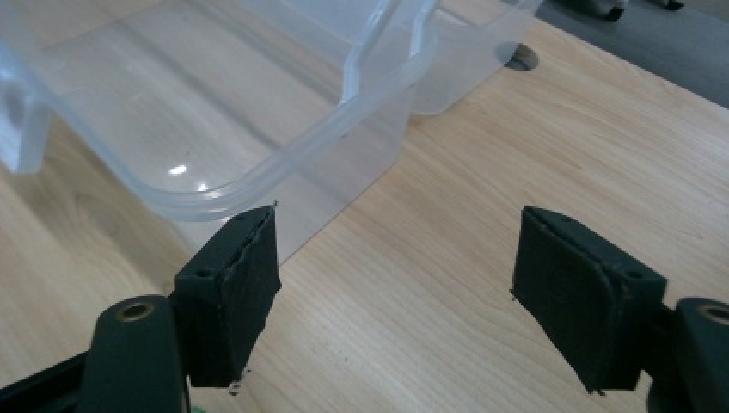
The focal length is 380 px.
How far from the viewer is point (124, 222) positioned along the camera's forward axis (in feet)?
0.812

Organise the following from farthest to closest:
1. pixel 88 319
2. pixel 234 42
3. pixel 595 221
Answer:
1. pixel 234 42
2. pixel 595 221
3. pixel 88 319

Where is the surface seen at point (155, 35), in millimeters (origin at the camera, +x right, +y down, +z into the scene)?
(-201, -165, 359)

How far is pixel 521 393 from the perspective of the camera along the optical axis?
0.210 metres

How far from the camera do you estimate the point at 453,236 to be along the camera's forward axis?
262 mm

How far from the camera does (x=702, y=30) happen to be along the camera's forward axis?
1595 millimetres

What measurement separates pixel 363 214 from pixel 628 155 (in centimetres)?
24.0

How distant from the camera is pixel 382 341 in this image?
0.219 meters

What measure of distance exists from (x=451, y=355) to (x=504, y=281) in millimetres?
63

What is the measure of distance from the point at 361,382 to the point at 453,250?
0.105m

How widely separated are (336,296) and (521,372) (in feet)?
0.385

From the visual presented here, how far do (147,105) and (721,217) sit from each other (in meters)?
0.469

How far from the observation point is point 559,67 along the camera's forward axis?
1.251ft

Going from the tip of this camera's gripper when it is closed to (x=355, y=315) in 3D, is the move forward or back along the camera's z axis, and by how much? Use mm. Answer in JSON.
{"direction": "forward", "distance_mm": 114}

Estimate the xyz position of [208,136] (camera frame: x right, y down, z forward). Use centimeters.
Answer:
(-12.2, -5.4, 29.3)

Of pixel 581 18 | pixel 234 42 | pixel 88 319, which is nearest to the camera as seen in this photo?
pixel 88 319

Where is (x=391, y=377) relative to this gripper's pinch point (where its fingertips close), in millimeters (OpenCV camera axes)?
(6, 90, 96)

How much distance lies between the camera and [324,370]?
0.208 m

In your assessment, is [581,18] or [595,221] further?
[581,18]

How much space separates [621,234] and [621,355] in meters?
0.252

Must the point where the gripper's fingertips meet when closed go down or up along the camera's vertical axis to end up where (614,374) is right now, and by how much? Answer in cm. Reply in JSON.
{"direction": "down", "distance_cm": 2.5}

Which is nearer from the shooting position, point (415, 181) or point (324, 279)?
point (324, 279)

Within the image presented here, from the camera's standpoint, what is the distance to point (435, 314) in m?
0.231

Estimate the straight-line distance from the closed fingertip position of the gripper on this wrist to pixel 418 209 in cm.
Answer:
16.3

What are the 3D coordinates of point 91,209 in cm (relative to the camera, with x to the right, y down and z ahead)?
(-18.4, 0.2, 25.1)

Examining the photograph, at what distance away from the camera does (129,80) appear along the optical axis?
322mm

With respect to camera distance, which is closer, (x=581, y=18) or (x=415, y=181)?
(x=415, y=181)
